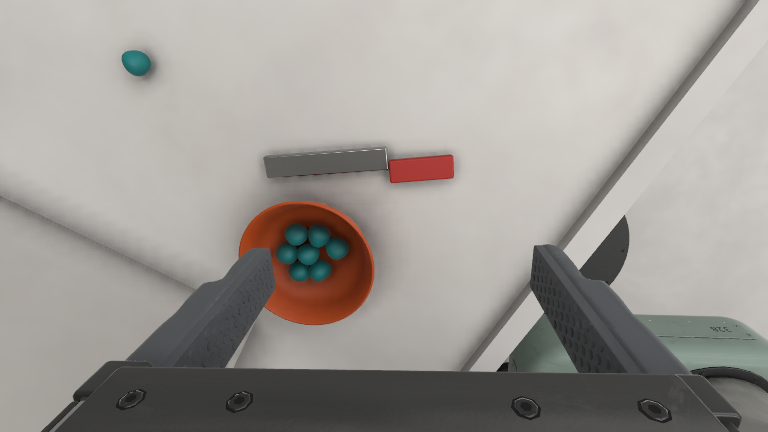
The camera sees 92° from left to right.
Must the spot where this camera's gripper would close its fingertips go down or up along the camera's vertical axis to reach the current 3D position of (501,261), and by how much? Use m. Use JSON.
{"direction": "down", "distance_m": 0.024}

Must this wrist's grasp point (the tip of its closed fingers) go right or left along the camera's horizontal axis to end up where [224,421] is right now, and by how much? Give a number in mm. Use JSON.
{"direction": "left", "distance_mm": 34}

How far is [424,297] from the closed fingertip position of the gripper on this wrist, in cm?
25.3

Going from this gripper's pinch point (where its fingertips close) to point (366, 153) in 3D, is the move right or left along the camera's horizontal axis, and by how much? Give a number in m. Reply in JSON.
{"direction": "left", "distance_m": 0.023}

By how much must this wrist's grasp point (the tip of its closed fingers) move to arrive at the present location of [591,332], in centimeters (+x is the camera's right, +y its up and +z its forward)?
(5.2, -1.1, -5.7)

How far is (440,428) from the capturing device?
0.200ft

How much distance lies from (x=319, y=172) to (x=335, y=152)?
0.083 ft

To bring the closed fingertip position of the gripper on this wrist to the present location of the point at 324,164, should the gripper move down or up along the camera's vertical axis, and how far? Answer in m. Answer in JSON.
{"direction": "up", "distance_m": 0.071}

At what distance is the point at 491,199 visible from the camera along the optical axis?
0.36m

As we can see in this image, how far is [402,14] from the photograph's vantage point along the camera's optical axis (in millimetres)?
315

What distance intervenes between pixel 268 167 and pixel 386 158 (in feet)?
0.38

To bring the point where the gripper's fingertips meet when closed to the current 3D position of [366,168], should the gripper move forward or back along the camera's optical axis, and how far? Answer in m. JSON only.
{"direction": "forward", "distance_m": 0.191}

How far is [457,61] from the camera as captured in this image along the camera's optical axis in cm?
32.3

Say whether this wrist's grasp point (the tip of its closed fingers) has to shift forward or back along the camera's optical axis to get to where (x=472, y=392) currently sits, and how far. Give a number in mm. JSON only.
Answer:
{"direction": "back", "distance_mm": 95}

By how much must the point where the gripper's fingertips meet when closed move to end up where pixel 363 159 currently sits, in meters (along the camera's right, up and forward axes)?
(-0.026, 0.075, 0.189)

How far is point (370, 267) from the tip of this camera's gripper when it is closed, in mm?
187

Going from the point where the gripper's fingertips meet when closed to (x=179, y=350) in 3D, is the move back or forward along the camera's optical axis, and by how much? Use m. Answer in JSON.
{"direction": "back", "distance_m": 0.060}

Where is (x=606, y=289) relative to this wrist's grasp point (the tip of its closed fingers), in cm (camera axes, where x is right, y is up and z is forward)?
(6.4, -0.1, -4.3)

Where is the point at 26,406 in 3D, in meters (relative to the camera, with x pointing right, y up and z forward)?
(-0.248, -0.132, 0.261)

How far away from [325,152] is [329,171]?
0.72 inches
